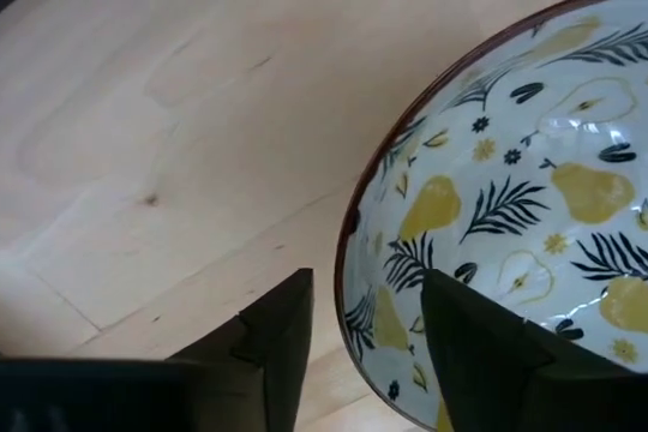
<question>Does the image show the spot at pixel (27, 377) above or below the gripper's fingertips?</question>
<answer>Below.</answer>
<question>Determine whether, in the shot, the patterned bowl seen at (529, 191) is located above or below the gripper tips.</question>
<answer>Above.</answer>
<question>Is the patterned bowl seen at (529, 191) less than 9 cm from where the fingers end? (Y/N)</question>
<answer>Y.</answer>
